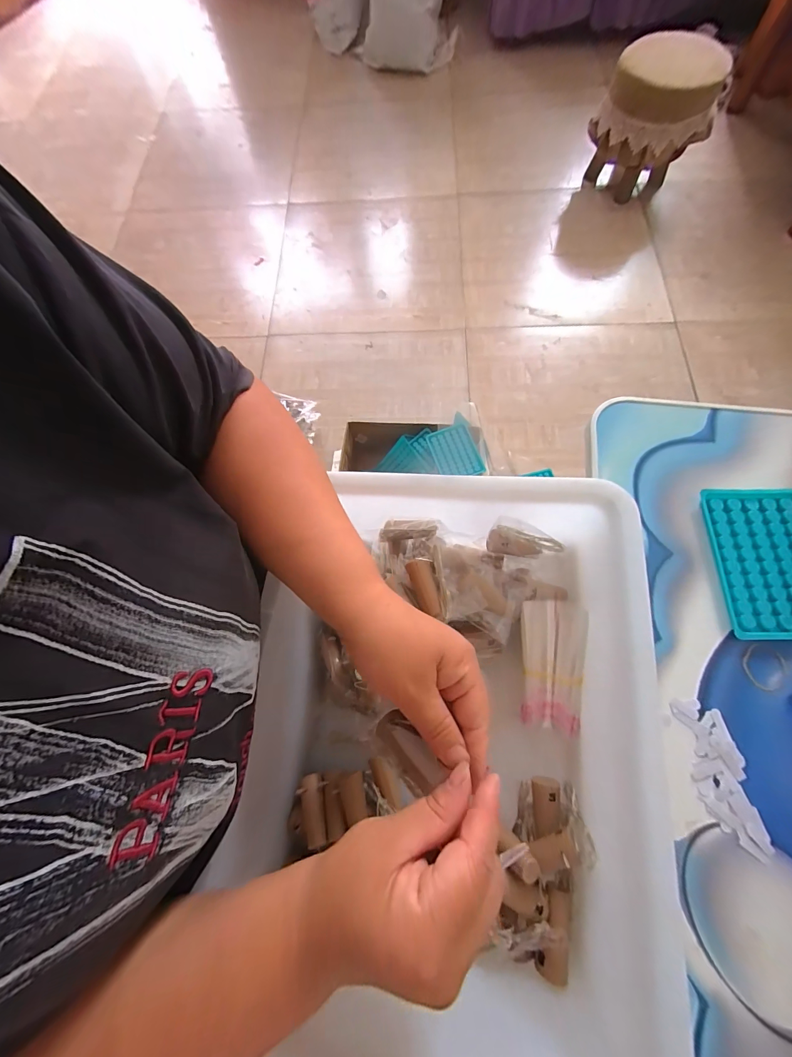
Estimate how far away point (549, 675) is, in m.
0.293
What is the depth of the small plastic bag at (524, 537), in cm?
33.4
